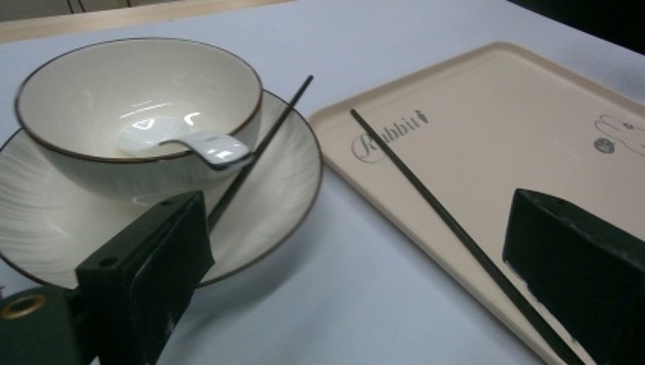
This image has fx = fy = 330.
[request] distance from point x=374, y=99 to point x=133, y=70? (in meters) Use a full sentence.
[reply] The estimated distance from point x=133, y=70 to point x=374, y=99 is 0.206 meters.
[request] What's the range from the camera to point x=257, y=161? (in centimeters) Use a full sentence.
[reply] In this image, the depth of point x=257, y=161 is roughly 23.5 centimeters.
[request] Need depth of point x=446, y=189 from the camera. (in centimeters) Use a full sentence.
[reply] Along the camera's viewing axis, point x=446, y=189 is 25.4 centimeters out.
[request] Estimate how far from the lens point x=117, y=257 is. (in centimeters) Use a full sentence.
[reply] In this image, the depth of point x=117, y=257 is roughly 6.0 centimeters.
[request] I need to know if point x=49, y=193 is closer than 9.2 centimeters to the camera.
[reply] no
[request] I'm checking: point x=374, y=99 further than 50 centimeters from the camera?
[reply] no
